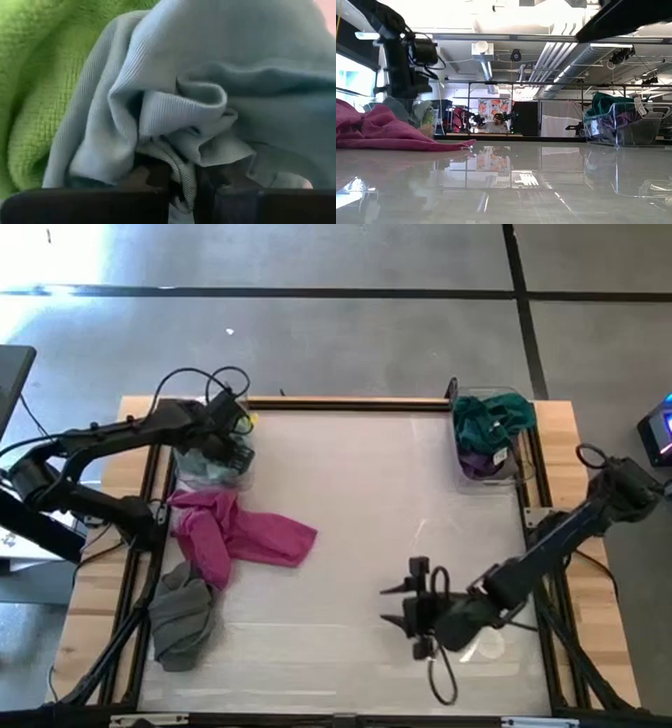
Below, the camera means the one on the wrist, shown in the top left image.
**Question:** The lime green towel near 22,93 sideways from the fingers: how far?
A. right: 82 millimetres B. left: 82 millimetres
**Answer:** B.

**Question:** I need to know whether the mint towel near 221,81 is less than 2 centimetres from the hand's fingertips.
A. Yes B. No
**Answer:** B.

